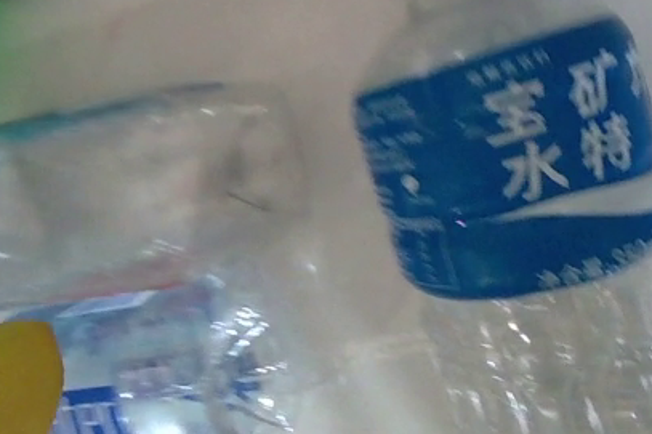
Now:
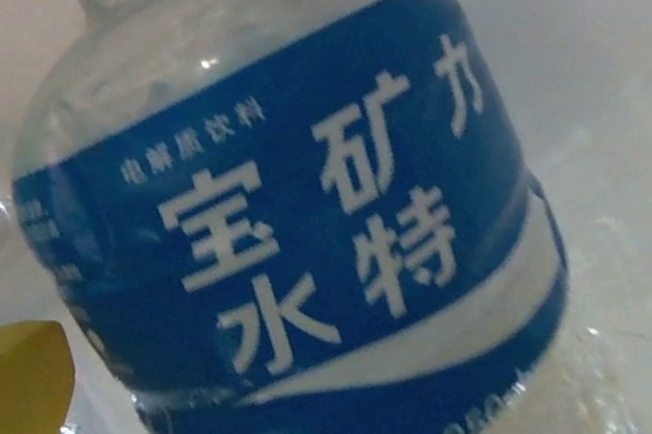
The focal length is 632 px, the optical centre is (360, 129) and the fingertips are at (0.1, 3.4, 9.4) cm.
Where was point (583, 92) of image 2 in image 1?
out of view
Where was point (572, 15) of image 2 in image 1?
out of view
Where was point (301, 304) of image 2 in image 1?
[551, 161]
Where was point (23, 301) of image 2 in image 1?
[283, 193]
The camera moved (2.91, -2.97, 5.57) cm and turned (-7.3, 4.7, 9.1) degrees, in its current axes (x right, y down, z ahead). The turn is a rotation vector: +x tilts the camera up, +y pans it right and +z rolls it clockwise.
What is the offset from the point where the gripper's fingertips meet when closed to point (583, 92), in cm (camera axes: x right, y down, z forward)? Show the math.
In image 1: out of view, so can't triangulate
Estimated depth: about 10.8 cm
Right of the camera = (x - centre x) * depth / focal length = (583 - 360) * 10.8 / 632 = 3.8 cm
Down from the camera = (y - centre y) * depth / focal length = (92 - 129) * 10.8 / 632 = -0.6 cm
Offset = (right, down, depth) - fingertips = (3.8, -0.6, 10.8) - (0.1, 3.4, 9.4) = (3.7, -4.0, 1.4) cm
Between the fingers? no
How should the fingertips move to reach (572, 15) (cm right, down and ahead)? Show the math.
In image 1: out of view, so can't triangulate
Estimated depth: about 10.5 cm
Right of the camera = (x - centre x) * depth / focal length = (572 - 360) * 10.5 / 632 = 3.5 cm
Down from the camera = (y - centre y) * depth / focal length = (15 - 129) * 10.5 / 632 = -1.9 cm
Offset = (right, down, depth) - fingertips = (3.5, -1.9, 10.5) - (0.1, 3.4, 9.4) = (3.4, -5.3, 1.1) cm
Between the fingers? no
